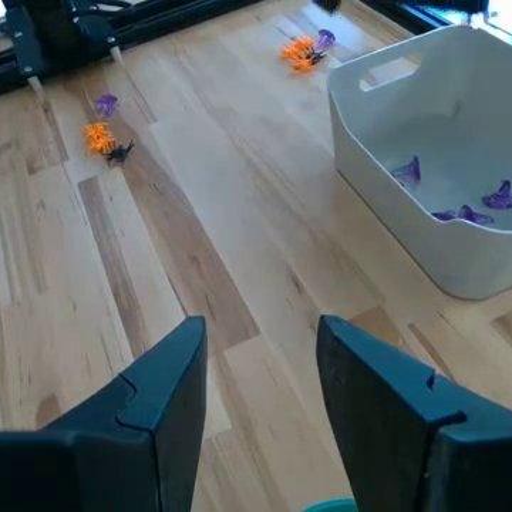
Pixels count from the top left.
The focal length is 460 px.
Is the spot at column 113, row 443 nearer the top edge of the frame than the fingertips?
no
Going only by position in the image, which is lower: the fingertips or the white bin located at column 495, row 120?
the fingertips
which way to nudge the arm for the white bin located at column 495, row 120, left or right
right
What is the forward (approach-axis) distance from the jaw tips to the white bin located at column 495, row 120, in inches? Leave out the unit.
11.7
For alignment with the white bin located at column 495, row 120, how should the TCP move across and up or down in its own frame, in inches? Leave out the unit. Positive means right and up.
8.3, 1.1
